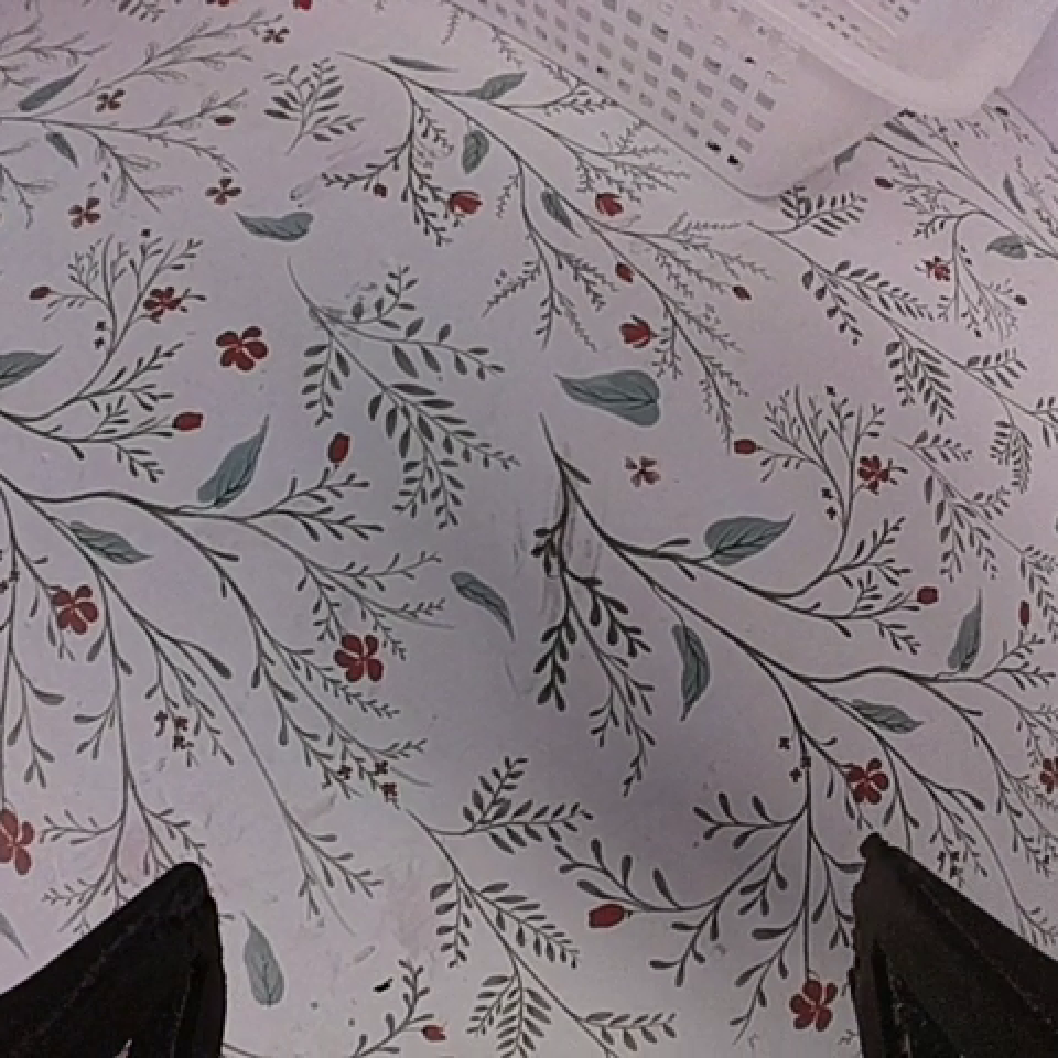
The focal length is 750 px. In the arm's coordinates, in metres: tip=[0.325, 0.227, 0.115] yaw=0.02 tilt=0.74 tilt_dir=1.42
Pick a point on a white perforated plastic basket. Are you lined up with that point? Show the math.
White perforated plastic basket: at (761, 87)
Going straight down, the gripper lands at: (477, 824)
Error right in the image ≈ 0.083 m
Error up in the image ≈ 0.212 m
Image right, in the arm's axes = (cos(yaw), sin(yaw)) = (cos(0.02), sin(0.02)) = (1.000, 0.020)
Image up, in the arm's axes = (-sin(yaw), cos(yaw)) = (-0.020, 1.000)
Move = error right · image right + error up · image up = 0.083 · (1.000, 0.020) + 0.212 · (-0.020, 1.000) = (0.079, 0.214) m
New position = tip + move = (0.325, 0.227) + (0.079, 0.214) = (0.404, 0.441) m
Length of the move = √(0.079² + 0.214²) = 0.228 m
Lined up (within 0.02 m)? 0.228 ≥ 0.02, so no
